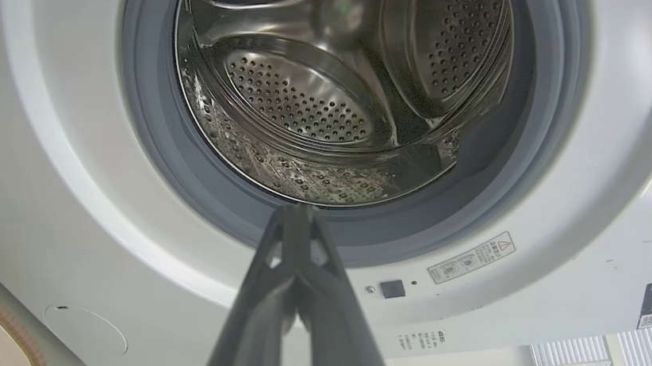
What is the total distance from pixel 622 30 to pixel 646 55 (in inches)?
1.02

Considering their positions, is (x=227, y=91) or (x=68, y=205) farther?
(x=227, y=91)

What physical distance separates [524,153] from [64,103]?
380 mm

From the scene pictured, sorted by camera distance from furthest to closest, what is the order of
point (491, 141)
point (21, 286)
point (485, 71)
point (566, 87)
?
point (485, 71)
point (21, 286)
point (491, 141)
point (566, 87)

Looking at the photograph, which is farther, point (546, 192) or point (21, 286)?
point (21, 286)

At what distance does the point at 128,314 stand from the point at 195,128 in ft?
0.771

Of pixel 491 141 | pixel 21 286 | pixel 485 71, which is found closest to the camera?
pixel 491 141

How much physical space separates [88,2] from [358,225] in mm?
305

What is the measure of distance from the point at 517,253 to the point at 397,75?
1.324 ft

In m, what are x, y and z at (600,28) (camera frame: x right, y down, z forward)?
(0.179, -0.101, 0.262)

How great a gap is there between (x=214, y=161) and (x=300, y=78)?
329mm

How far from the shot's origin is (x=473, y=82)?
2.208 ft

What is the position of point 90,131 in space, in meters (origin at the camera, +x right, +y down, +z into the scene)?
(-0.209, -0.045, 0.336)

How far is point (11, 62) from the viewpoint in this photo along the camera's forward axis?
0.286 m

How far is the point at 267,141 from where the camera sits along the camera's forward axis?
721 millimetres

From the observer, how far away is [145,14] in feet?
0.915

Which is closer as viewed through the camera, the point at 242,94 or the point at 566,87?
the point at 566,87

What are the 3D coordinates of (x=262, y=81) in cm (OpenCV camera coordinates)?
(-11.5, -18.0, 69.9)

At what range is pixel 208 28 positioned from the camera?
659 millimetres

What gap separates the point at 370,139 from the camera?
757 millimetres

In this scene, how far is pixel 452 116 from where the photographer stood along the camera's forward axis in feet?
2.342

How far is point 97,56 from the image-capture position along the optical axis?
11.82 inches

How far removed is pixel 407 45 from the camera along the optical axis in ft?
2.127
